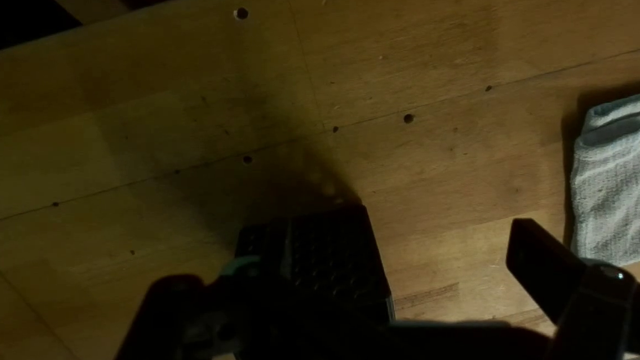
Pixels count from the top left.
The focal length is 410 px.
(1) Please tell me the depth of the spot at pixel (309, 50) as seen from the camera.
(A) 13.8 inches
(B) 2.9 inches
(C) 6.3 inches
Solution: A
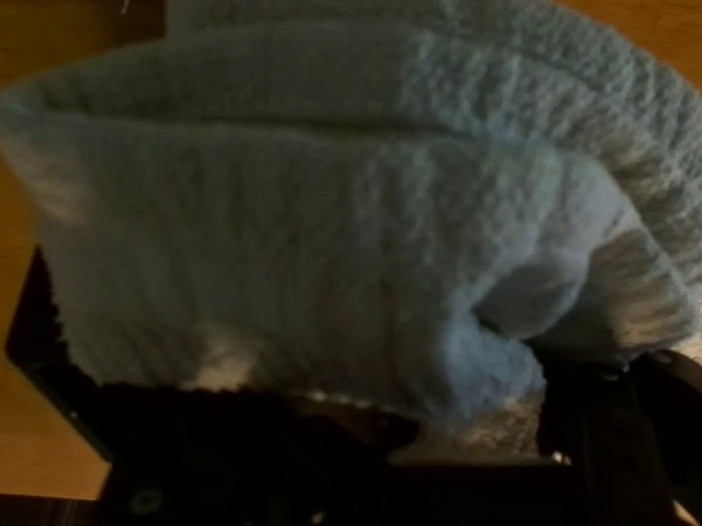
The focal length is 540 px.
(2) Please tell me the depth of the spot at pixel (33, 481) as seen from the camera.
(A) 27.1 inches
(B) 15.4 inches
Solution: B
